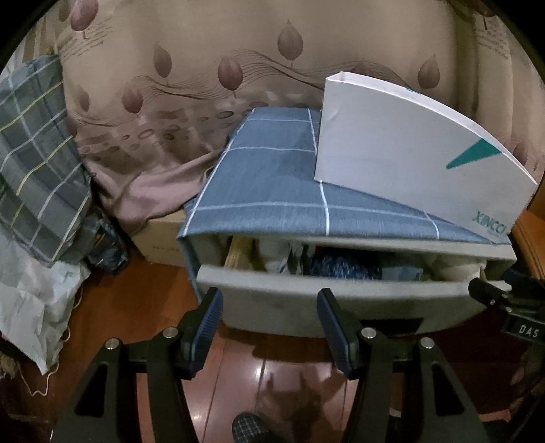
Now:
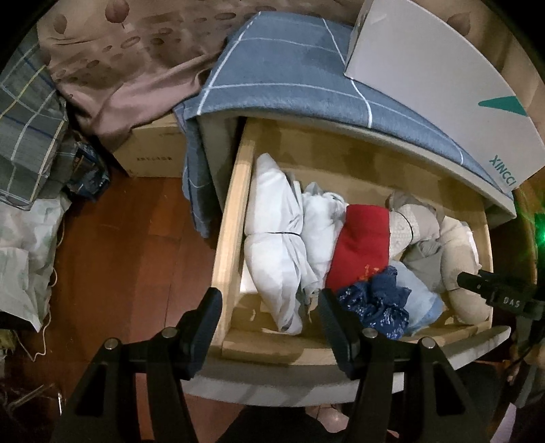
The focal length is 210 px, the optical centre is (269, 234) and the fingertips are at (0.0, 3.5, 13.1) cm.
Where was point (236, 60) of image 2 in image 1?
[220, 176]
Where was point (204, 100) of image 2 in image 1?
[189, 222]
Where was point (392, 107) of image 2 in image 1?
[357, 203]
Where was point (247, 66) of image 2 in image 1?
[227, 184]
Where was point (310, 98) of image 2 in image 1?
[271, 218]
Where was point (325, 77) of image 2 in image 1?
[293, 186]
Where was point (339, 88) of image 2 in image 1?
[302, 199]
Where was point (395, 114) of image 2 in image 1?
[356, 213]
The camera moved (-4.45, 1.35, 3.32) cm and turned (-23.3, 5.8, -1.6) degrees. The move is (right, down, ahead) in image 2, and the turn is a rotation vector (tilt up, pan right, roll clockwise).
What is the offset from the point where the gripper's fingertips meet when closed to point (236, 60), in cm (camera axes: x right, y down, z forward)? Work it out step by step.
Match in image 1: (220, 176)
Lens distortion: too large to triangulate
Estimated depth ≈ 15.0 cm
Right of the camera ≈ -3.1 cm
Down from the camera ≈ -16.9 cm
From the fingertips = (right, down, depth) - fingertips = (-3.1, -16.9, 15.0) - (0.0, 3.5, 13.1) = (-3.1, -20.4, 1.9) cm
Between the fingers? no
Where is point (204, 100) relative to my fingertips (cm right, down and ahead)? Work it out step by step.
Match in image 1: (189, 222)
Lens distortion: too large to triangulate
Estimated depth ≈ 12.9 cm
Right of the camera ≈ -4.9 cm
Down from the camera ≈ -10.0 cm
From the fingertips = (right, down, depth) - fingertips = (-4.9, -10.0, 12.9) - (0.0, 3.5, 13.1) = (-4.9, -13.5, -0.2) cm
Between the fingers? no
